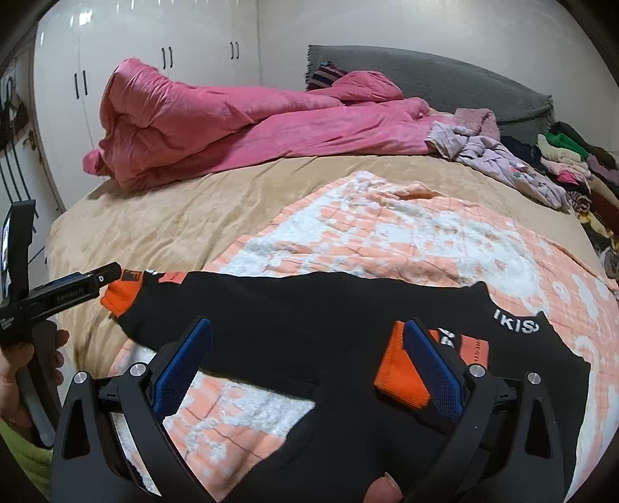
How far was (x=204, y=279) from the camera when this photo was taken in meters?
0.296

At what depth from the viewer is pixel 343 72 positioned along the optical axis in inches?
58.03

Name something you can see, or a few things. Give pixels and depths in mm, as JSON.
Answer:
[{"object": "grey headboard", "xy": [426, 81], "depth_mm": 1301}, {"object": "pink duvet", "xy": [232, 120], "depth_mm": 604}, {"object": "orange-and-white blanket", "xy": [387, 232], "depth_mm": 380}]

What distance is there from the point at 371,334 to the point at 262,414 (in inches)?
5.25

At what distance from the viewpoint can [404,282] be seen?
27.9 centimetres

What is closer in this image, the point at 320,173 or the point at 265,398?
the point at 265,398

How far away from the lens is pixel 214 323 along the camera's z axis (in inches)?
9.66

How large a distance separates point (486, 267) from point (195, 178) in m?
0.734

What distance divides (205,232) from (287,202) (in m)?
0.175

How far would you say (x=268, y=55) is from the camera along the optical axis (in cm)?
191.9

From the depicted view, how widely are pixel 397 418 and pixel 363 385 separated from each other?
47 mm

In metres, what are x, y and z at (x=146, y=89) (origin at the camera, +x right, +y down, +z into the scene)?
(-0.400, -0.407, 0.377)

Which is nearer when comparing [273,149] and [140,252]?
[140,252]

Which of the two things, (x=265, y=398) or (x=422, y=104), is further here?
(x=422, y=104)

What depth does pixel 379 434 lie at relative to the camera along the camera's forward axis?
15.3 cm

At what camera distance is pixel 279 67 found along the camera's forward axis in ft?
6.459

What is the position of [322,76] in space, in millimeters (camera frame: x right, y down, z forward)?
(119, -1455, 1539)

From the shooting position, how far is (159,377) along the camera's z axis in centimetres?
6.1
